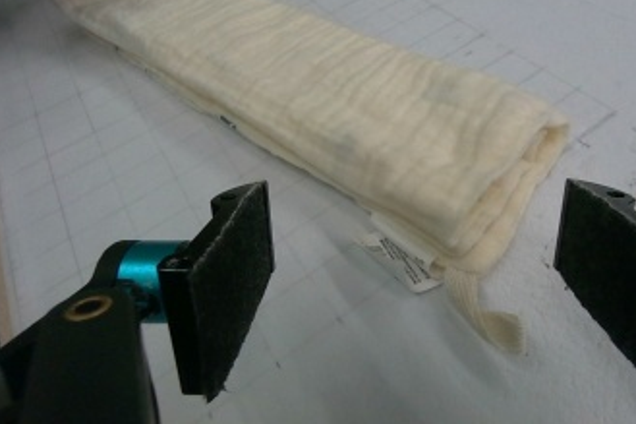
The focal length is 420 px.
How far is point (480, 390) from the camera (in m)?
0.121
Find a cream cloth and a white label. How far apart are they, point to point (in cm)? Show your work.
Cream cloth: pixel (430, 138), depth: about 14.3 cm
White label: pixel (408, 268), depth: about 14.7 cm
Gap in the image plane: about 4.5 cm
Depth gap = 14.7 - 14.3 = 0.4 cm
Total distance = sqrt(gap in the image plane^2 + depth gap^2) = sqrt(4.5^2 + 0.4^2) = 4.5 cm
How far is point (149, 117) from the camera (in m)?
0.212
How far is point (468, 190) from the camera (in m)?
0.126
